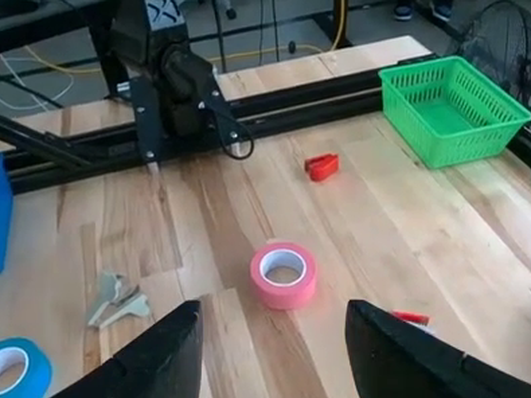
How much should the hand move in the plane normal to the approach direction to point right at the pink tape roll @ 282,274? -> It's 32 mm to the right and 124 mm down in the gripper's frame.
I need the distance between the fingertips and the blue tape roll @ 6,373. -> The gap is 364 mm.
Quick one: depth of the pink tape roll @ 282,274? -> I'd say 428 mm.
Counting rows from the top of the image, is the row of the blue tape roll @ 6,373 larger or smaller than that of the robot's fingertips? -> The row number is larger for the blue tape roll @ 6,373.
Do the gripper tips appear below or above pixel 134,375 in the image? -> The gripper tips appear above pixel 134,375 in the image.
